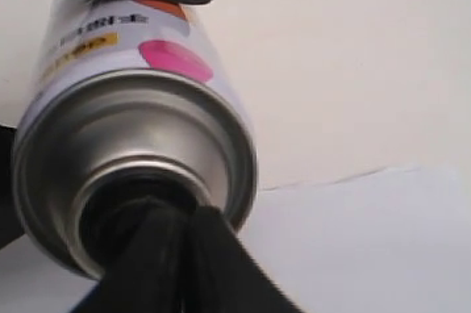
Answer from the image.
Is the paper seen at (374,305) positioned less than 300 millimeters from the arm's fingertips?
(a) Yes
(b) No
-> a
